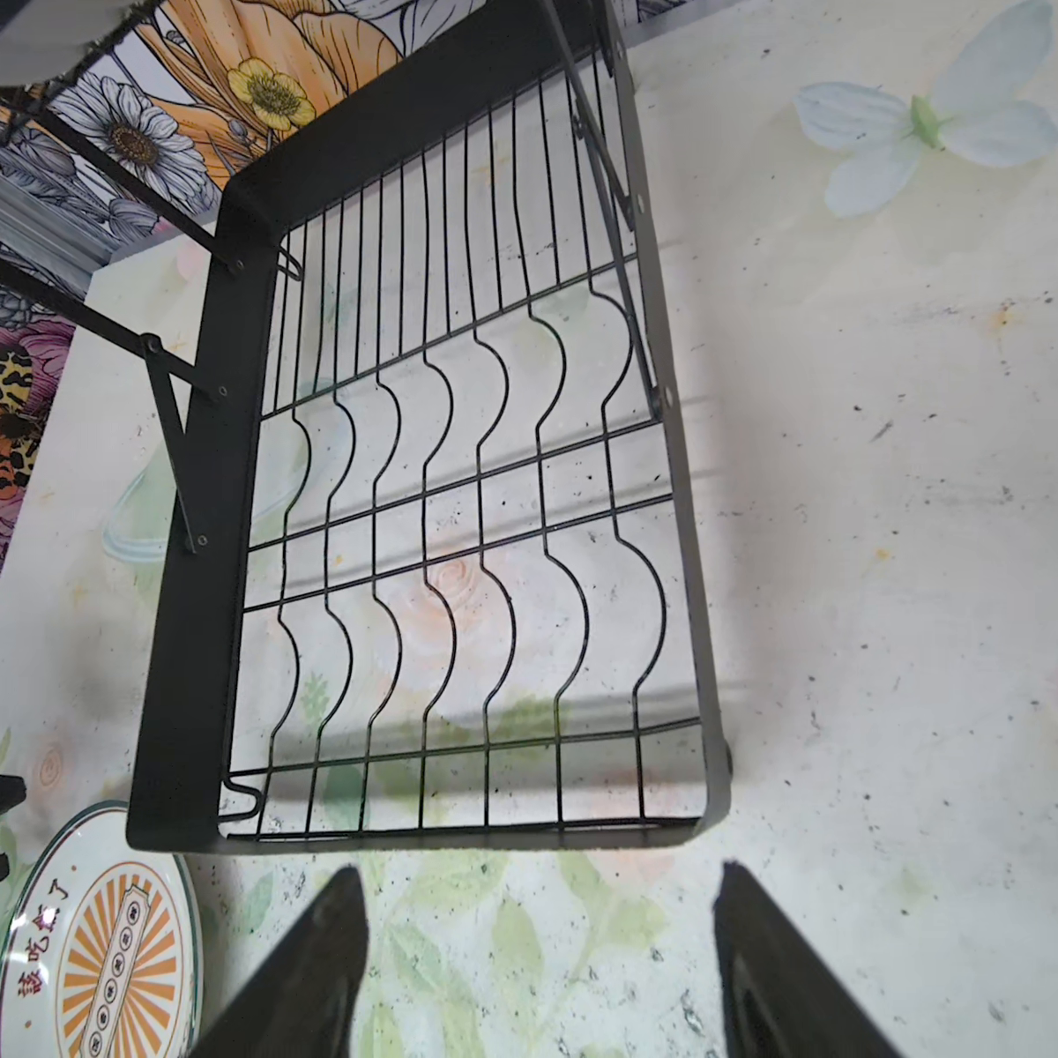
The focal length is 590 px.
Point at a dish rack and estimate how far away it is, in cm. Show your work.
Position in the image: (435, 659)
Edge pixels: (416, 53), (429, 847)
Size in the image = √((429 − 416)² + (847 − 53)²) = 794 px
Actual size ≈ 41.3 cm
Distance = focal length × actual size ÷ size in the image = 590 × 41.3 ÷ 794 = 30.7 cm
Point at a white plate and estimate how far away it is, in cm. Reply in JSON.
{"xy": [100, 986], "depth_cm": 37.7}
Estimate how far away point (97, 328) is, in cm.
30.7
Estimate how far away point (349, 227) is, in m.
0.42
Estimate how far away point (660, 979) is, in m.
0.24
